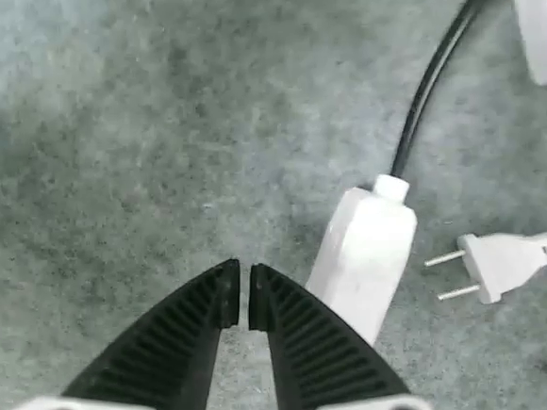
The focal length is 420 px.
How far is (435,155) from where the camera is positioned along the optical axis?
5.82 inches

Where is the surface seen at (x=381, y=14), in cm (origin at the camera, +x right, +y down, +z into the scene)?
(3.5, -6.2, 13.8)

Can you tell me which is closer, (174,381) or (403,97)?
(174,381)

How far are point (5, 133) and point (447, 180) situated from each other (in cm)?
15.4

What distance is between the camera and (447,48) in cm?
14.0

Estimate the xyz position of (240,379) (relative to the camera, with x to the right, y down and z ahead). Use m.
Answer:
(-0.013, 0.070, 0.170)

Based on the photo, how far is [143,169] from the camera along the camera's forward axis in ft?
0.492

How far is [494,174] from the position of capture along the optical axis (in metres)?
0.149

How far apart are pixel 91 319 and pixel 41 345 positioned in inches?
0.92

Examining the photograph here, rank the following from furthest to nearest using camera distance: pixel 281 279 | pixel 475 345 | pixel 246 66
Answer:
pixel 475 345
pixel 246 66
pixel 281 279

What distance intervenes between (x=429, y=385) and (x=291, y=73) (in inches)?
5.22

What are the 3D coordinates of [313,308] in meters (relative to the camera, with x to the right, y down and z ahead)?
(0.010, 0.026, 0.108)

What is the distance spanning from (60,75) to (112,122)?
0.072ft

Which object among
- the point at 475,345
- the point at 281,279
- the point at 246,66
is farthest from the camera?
the point at 475,345

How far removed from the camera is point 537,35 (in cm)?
12.6

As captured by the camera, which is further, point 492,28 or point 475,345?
point 475,345

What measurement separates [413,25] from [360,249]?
2.94 inches

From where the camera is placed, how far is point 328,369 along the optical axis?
0.089m

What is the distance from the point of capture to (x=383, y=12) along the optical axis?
138 millimetres

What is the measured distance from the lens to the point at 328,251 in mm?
148

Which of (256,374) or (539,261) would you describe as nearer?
(539,261)

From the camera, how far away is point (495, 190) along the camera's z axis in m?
0.150

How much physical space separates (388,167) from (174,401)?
10.4 centimetres
